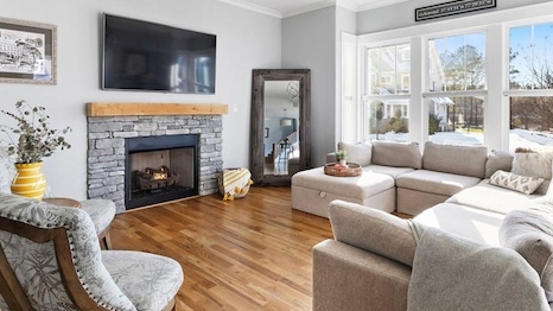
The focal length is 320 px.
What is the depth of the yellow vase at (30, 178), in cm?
189.7
